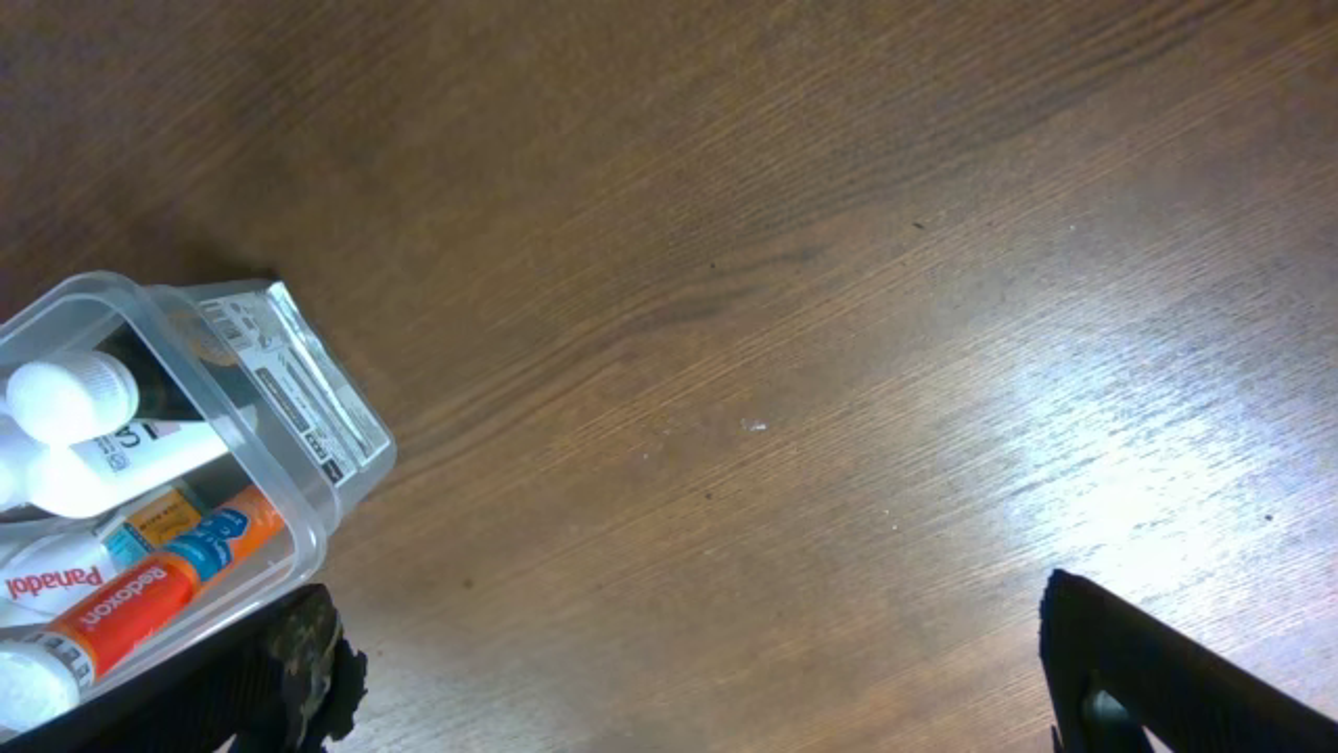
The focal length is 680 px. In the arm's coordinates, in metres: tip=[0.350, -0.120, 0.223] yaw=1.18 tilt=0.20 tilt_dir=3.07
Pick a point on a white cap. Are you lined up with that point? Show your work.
White cap: at (72, 390)
Where the gripper would land: (696, 330)
Error right in the picture ≈ -0.204 m
Error up in the picture ≈ -0.004 m
Picture right, in the arm's axes = (cos(yaw), sin(yaw)) = (cos(1.18), sin(1.18)) = (0.381, 0.925)
Picture up, in the arm's axes = (-sin(yaw), cos(yaw)) = (-0.925, 0.381)
Move = error right × picture right + error up × picture up = -0.204 × (0.381, 0.925) + (-0.004) × (-0.925, 0.381) = (-0.074, -0.190) m
Target = tip + move = (0.350, -0.120) + (-0.074, -0.190) = (0.276, -0.310) m
Distance to move = √((-0.074)² + (-0.190)²) = 0.204 m
Lined up (within 0.02 m)? 0.204 ≥ 0.02, so no
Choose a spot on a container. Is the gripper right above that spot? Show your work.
Container: at (235, 344)
Where the gripper would land: (696, 330)
Error right in the picture ≈ -0.181 m
Error up in the picture ≈ 0.002 m
Picture right, in the arm's axes = (cos(yaw), sin(yaw)) = (cos(1.18), sin(1.18)) = (0.381, 0.925)
Picture up, in the arm's axes = (-sin(yaw), cos(yaw)) = (-0.925, 0.381)
Move = error right × picture right + error up × picture up = -0.181 × (0.381, 0.925) + 0.002 × (-0.925, 0.381) = (-0.071, -0.167) m
Target = tip + move = (0.350, -0.120) + (-0.071, -0.167) = (0.279, -0.287) m
Distance to move = √((-0.071)² + (-0.167)²) = 0.181 m
Lined up (within 0.02 m)? 0.181 ≥ 0.02, so no
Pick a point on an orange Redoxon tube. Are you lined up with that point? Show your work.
Orange Redoxon tube: at (109, 624)
Where the gripper would land: (696, 330)
Error right in the picture ≈ -0.218 m
Error up in the picture ≈ -0.098 m
Picture right, in the arm's axes = (cos(yaw), sin(yaw)) = (cos(1.18), sin(1.18)) = (0.381, 0.925)
Picture up, in the arm's axes = (-sin(yaw), cos(yaw)) = (-0.925, 0.381)
Move = error right × picture right + error up × picture up = -0.218 × (0.381, 0.925) + (-0.098) × (-0.925, 0.381) = (0.008, -0.239) m
Target = tip + move = (0.350, -0.120) + (0.008, -0.239) = (0.358, -0.359) m
Distance to move = √(0.008² + (-0.239)²) = 0.239 m
Lined up (within 0.02 m)? 0.239 ≥ 0.02, so no
